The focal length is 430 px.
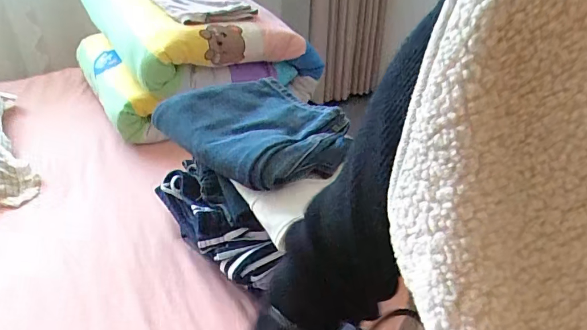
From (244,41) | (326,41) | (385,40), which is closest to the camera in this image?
(244,41)

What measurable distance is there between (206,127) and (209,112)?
28 mm

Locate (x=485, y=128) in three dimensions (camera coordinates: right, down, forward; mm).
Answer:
(79, -15, 176)

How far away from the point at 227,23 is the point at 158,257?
607mm

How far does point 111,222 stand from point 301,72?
2.168ft

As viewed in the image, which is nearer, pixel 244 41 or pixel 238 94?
pixel 238 94

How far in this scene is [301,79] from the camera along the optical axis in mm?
1216

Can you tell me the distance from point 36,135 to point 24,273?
1.668 ft

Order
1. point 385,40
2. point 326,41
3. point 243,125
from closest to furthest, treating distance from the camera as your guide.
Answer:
point 243,125, point 326,41, point 385,40

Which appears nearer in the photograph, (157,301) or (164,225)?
(157,301)

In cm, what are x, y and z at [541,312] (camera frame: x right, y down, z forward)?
(10.2, 6.1, 17.7)

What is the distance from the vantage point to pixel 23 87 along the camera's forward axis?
1222 mm

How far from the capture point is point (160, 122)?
67.3cm

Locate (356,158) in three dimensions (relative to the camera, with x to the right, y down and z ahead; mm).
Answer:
(92, -10, 626)

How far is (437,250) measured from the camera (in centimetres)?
18.2

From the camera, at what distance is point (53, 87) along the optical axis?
4.087 feet

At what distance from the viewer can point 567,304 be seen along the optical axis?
0.17 m

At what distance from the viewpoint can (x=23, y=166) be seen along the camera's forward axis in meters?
0.90

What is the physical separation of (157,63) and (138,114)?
158 mm

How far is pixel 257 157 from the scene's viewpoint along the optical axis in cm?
55.7

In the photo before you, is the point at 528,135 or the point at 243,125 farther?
the point at 243,125

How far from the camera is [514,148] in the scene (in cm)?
17.9

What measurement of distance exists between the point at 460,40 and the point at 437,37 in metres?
0.01
